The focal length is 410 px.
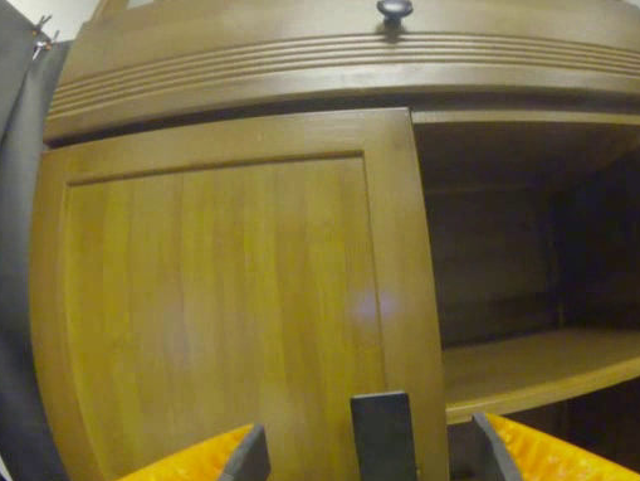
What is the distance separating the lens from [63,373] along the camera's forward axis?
234 mm

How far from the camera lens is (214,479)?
0.10 metres

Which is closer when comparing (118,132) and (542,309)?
(118,132)

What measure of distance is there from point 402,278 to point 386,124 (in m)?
0.12

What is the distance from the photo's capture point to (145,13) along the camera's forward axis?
0.978 ft

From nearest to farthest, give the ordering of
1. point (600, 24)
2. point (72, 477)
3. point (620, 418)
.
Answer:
point (72, 477)
point (600, 24)
point (620, 418)

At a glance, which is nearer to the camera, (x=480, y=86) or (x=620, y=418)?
(x=480, y=86)

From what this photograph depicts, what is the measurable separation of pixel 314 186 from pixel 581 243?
450 millimetres

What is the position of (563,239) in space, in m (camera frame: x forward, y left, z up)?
(0.538, -0.374, -0.002)

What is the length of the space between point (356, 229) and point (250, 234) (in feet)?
0.22

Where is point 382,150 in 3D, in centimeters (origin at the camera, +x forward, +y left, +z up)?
(25.5, -4.1, 6.7)

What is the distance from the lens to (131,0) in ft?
1.31

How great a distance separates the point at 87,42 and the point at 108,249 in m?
0.24

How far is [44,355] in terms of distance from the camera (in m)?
0.24

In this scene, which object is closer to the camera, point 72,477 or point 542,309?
point 72,477

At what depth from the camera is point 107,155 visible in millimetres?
264

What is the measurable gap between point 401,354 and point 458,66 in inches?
9.21

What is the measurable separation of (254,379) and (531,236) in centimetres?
52.8

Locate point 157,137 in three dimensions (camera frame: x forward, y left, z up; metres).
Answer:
(0.264, 0.118, 0.082)

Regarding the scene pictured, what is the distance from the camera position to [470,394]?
0.27 meters

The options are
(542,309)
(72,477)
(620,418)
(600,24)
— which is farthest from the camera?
(542,309)

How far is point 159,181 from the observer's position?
0.850ft

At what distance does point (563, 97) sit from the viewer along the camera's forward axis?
260 millimetres
